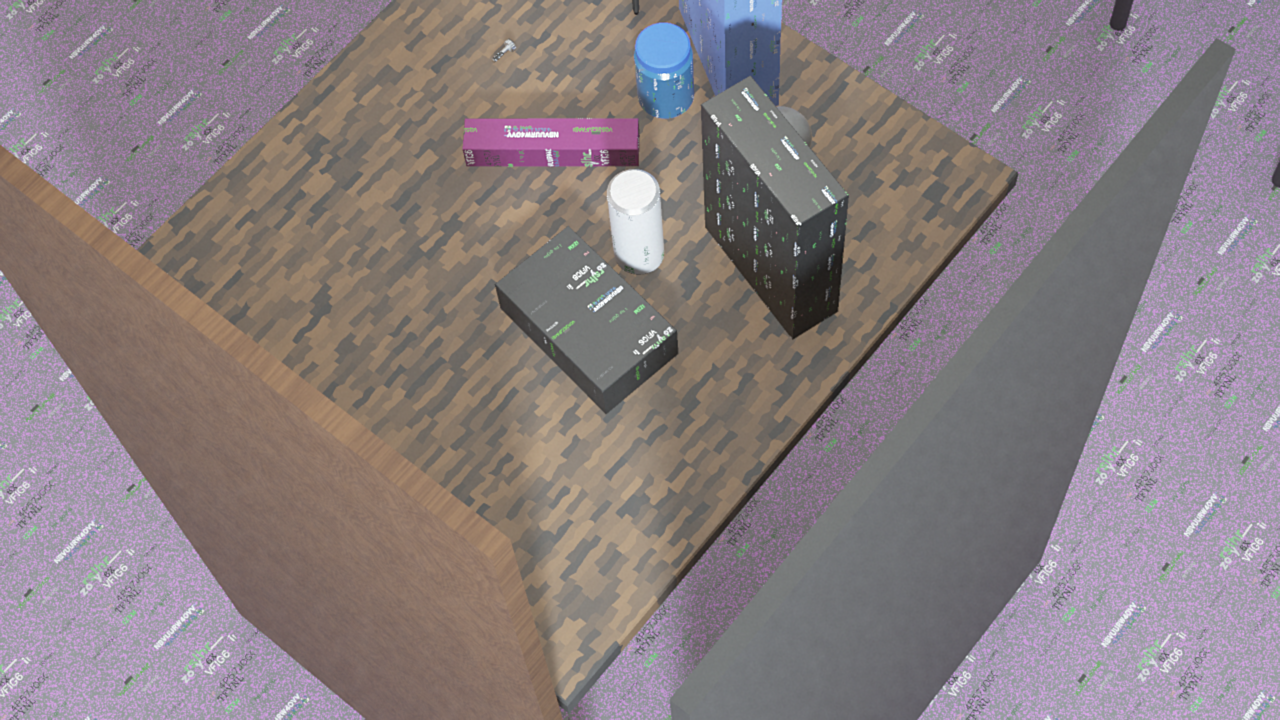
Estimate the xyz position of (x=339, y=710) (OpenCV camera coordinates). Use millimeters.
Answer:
(-431, 503, 2907)

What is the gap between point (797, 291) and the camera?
1998mm

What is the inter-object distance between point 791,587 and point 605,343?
20.20 inches

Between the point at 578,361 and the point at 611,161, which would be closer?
the point at 578,361

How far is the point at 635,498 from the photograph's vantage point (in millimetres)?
2024

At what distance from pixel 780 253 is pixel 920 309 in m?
1.212

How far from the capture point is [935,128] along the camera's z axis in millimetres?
2195

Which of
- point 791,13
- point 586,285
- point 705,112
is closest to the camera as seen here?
point 705,112

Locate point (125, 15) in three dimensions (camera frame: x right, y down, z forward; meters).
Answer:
(-0.878, -0.588, 3.457)

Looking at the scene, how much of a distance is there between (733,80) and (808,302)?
0.270 metres

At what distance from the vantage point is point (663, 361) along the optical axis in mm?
2075

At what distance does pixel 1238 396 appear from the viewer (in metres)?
3.055

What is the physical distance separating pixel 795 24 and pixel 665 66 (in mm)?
1306

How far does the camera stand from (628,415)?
2064 mm

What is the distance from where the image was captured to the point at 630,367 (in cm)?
202.5

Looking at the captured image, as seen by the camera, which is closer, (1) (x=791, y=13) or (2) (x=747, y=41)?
(2) (x=747, y=41)

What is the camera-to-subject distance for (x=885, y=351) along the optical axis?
311.5cm
